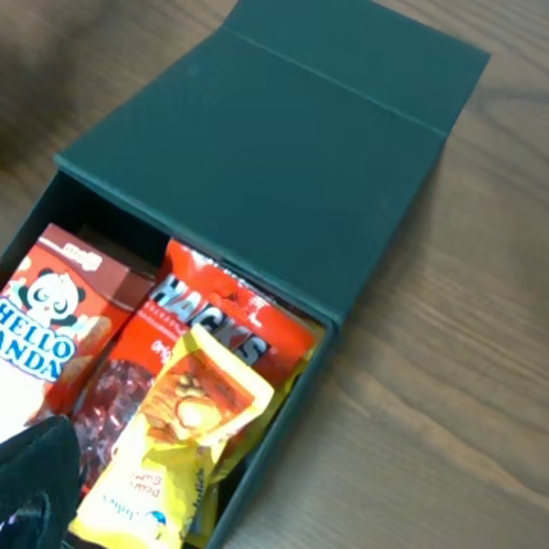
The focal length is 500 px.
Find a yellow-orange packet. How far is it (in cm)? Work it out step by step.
Pixel: (209, 395)
Opposite edges: (128, 424), (209, 474)
Span in the image = √((209 - 128)² + (474 - 424)²) = 95 px
Actual span ≈ 5.2 cm
Depth = focal length × actual span / span in the image = 500 × 5.2 / 95 = 27.4 cm
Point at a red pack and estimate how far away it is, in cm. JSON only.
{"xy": [69, 298], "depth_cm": 28.5}
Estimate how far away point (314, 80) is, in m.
0.378
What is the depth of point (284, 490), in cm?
33.7
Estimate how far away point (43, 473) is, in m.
0.083
